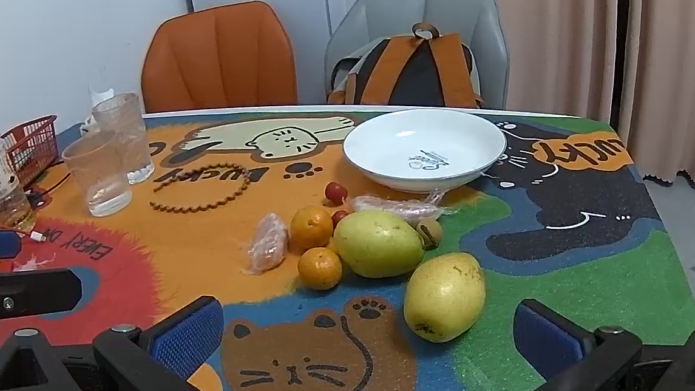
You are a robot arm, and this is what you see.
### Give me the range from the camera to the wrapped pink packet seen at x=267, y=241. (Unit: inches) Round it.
18

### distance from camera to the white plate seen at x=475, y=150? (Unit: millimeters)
588

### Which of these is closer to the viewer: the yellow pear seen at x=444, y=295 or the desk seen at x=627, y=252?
yellow pear

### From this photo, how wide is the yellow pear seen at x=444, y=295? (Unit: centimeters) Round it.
6

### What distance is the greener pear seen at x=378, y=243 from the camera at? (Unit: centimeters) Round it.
39

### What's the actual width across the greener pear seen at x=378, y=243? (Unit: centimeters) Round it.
8

